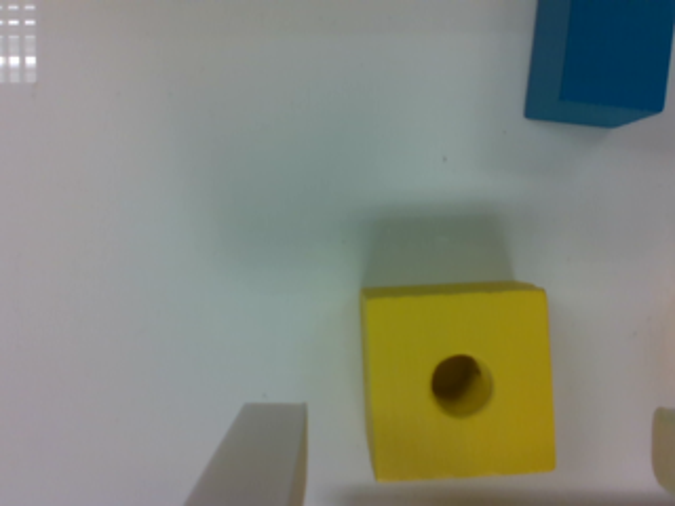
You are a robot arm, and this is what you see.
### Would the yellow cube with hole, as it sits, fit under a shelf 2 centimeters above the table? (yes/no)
no

